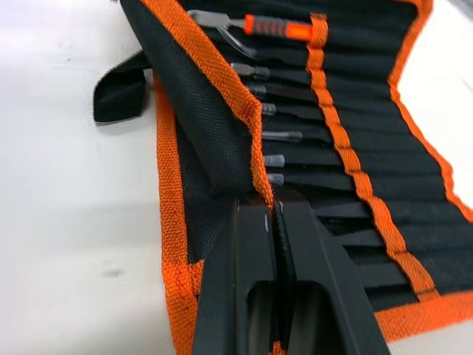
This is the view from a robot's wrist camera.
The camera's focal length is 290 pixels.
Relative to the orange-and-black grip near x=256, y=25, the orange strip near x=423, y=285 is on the right in the image.
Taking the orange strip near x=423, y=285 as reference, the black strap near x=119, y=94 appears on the left side in the photo.
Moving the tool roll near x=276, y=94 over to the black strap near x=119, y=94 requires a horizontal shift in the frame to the left.
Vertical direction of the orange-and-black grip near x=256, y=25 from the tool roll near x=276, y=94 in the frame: up
